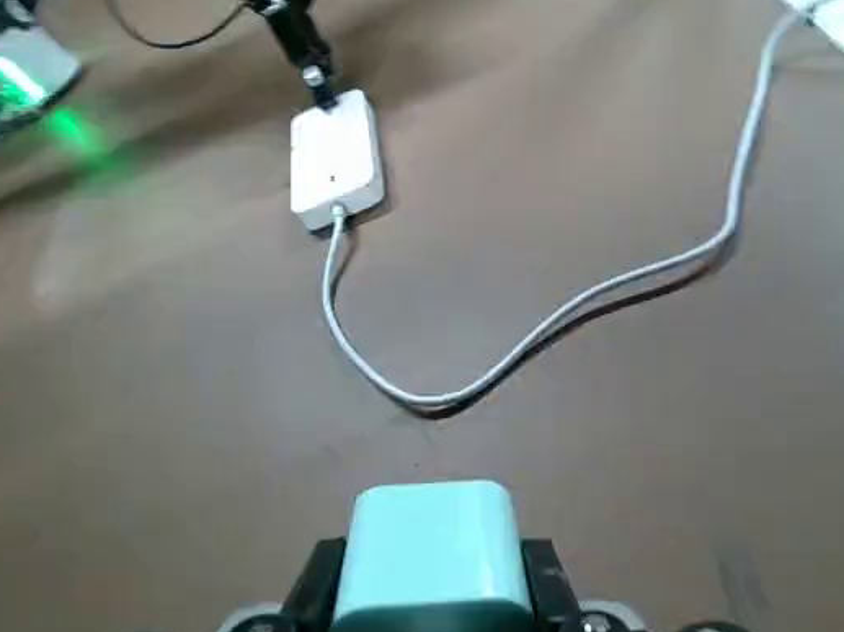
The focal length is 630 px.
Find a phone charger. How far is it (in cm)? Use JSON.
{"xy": [431, 577], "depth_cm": 13.1}
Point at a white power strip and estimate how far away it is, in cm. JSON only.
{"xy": [337, 164], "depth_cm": 62.5}
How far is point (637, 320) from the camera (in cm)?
44.0
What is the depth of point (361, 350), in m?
0.513
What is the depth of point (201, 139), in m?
0.824
